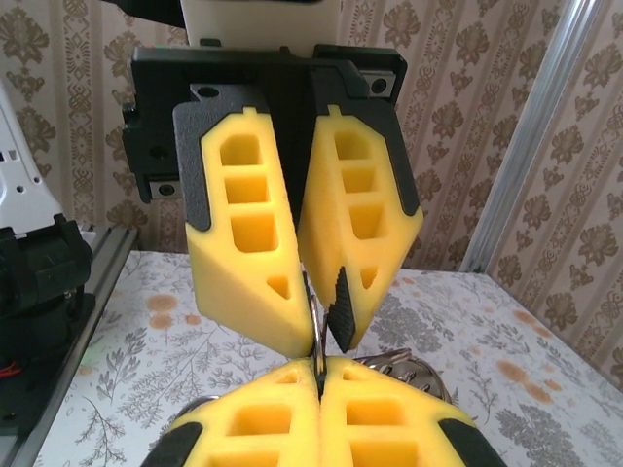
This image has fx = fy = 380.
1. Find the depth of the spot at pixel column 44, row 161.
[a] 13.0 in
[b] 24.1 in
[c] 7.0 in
[b] 24.1 in
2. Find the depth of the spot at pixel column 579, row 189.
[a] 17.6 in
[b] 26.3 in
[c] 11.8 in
[b] 26.3 in
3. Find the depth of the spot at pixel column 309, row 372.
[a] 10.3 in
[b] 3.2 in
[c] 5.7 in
[b] 3.2 in
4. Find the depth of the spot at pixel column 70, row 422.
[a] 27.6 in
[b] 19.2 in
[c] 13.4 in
[c] 13.4 in
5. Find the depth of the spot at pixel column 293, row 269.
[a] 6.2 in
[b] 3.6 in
[b] 3.6 in
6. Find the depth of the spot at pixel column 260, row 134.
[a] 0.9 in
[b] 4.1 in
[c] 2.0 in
[b] 4.1 in
